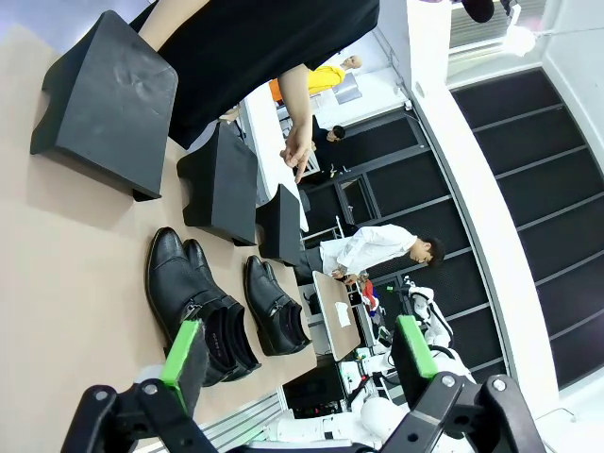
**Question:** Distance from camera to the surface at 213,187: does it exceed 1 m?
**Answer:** no

